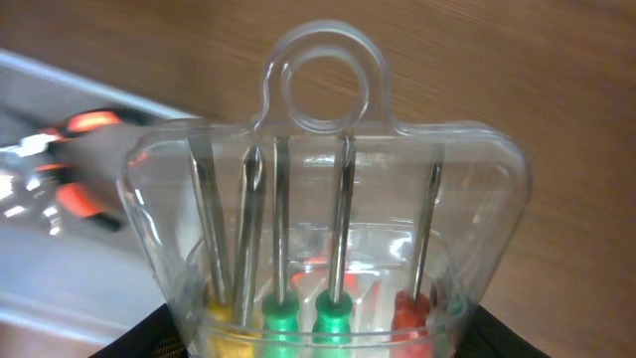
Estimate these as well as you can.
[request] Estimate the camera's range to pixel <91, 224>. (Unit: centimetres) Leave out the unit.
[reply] 32.3
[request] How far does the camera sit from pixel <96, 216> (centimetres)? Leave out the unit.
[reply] 30.0
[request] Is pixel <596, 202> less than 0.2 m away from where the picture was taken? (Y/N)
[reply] N
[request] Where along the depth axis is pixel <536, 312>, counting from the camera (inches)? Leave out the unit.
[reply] 13.7
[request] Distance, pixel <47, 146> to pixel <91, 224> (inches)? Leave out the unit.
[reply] 3.3
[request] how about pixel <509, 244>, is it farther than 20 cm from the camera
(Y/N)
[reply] Y
